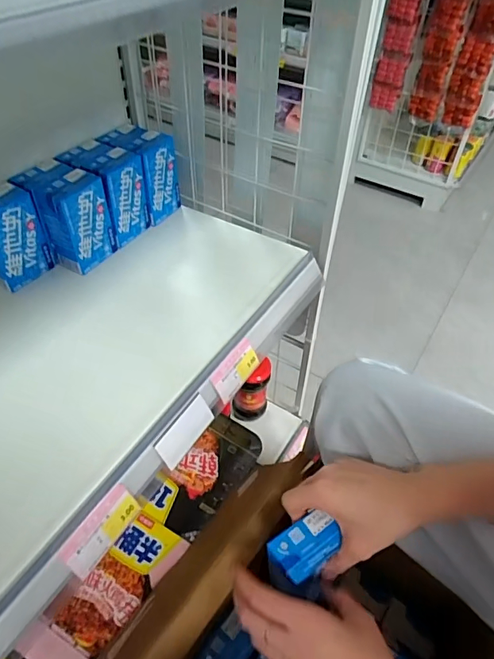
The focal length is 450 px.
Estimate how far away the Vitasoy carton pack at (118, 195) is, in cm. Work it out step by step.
Opposite edges: (85, 142), (144, 231)
Real size ≈ 14.0 cm
Size in the image = √((144 − 85)² + (231 − 142)²) = 107 px
Distance = focal length × real size / size in the image = 450 × 14.0 / 107 = 58.9 cm
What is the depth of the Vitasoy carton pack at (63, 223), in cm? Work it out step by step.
Opposite edges: (36, 165), (95, 267)
Real size ≈ 14.5 cm
Size in the image = √((95 − 36)² + (267 − 165)²) = 118 px
Distance = focal length × real size / size in the image = 450 × 14.5 / 118 = 55.3 cm
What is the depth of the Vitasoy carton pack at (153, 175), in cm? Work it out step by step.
Opposite edges: (124, 124), (177, 210)
Real size ≈ 14.0 cm
Size in the image = √((177 − 124)² + (210 − 124)²) = 101 px
Distance = focal length × real size / size in the image = 450 × 14.0 / 101 = 62.4 cm
